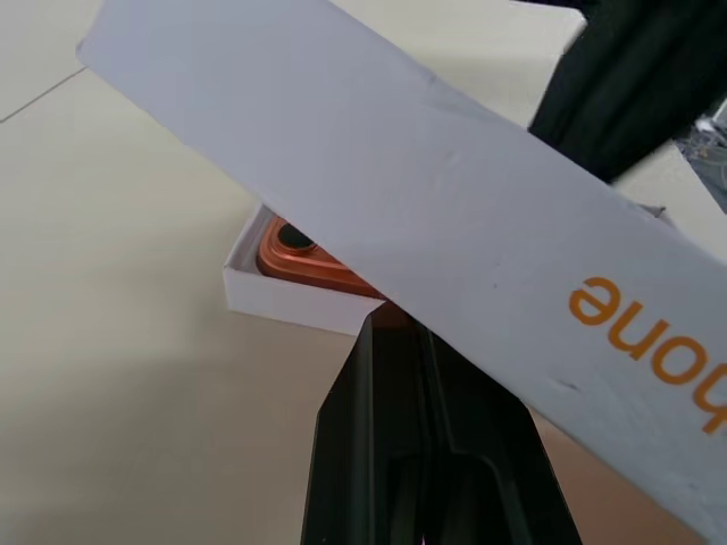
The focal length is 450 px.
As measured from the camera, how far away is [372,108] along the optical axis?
0.063 meters

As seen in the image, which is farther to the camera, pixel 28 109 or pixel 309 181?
pixel 28 109

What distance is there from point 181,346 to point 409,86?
0.361ft

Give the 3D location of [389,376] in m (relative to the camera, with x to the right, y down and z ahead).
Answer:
(0.004, 0.015, 0.064)

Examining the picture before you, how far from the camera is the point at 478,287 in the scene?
62mm

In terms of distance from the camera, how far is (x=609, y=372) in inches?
2.36

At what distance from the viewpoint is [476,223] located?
6.2cm

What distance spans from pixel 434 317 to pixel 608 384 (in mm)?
25

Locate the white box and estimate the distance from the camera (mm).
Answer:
[284, 309], 146 mm

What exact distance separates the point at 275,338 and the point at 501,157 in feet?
0.338

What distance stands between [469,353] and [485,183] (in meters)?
0.024

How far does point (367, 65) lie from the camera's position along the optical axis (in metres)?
0.063

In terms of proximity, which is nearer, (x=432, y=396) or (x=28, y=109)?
(x=432, y=396)

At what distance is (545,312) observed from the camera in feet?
0.202

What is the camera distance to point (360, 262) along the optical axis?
6.5 cm

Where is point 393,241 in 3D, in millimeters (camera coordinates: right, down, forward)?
(4, -5, 62)

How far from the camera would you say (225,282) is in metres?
0.143
